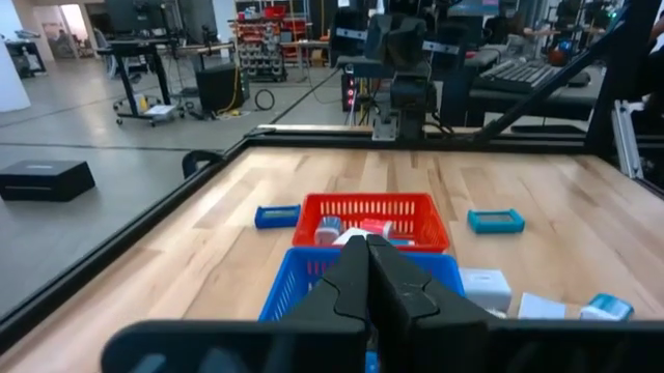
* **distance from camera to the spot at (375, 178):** 59 cm.
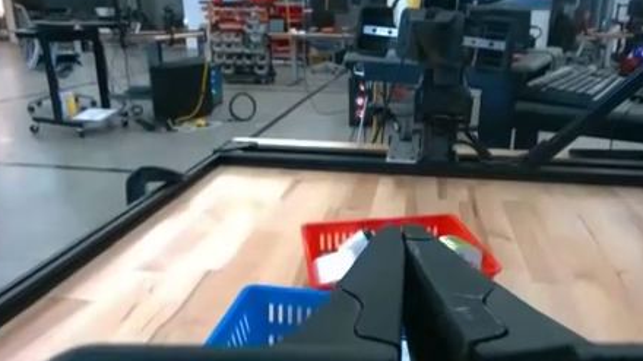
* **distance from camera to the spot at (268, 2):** 479 cm.
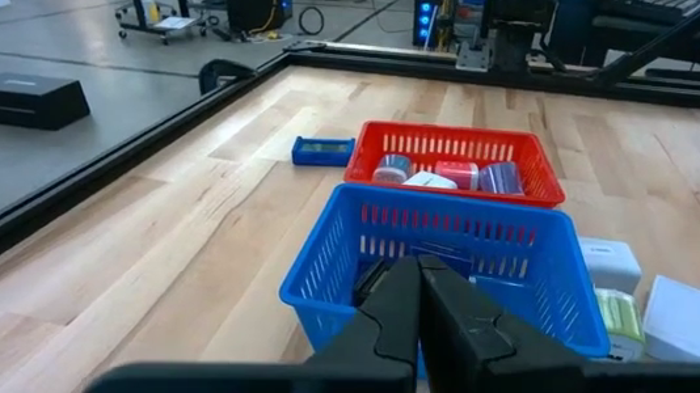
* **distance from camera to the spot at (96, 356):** 25 cm.
